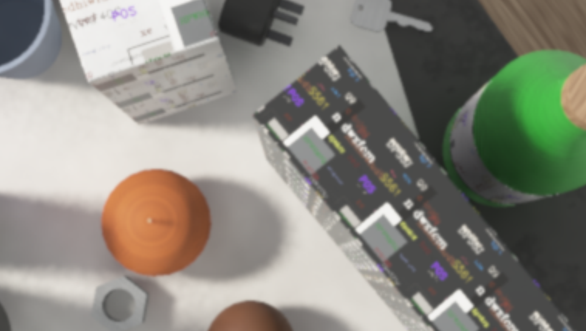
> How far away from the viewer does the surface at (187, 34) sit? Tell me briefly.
26.4 inches, roughly.
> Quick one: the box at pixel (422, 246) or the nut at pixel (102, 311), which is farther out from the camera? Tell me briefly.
The nut is the farther one.
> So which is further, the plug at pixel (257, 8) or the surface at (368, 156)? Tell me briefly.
It would be the plug at pixel (257, 8).
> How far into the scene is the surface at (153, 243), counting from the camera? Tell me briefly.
Approximately 32.0 inches.
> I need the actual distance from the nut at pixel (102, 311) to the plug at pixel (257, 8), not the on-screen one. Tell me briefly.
Roughly 8.5 inches.
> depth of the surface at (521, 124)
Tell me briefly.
That's 25.9 inches.
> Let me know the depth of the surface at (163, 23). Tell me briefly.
It's about 26.4 inches away.
